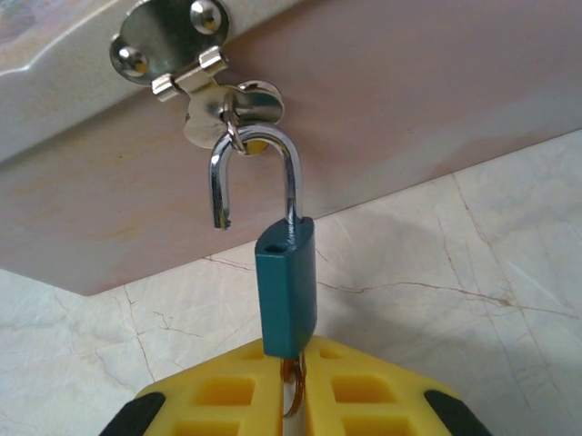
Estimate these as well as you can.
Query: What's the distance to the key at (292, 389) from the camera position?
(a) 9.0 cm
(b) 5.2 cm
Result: a
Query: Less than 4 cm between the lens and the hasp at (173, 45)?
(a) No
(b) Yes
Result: a
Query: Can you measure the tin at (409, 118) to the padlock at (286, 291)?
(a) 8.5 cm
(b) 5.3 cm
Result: b
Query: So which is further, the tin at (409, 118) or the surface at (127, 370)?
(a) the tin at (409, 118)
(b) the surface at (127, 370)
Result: b
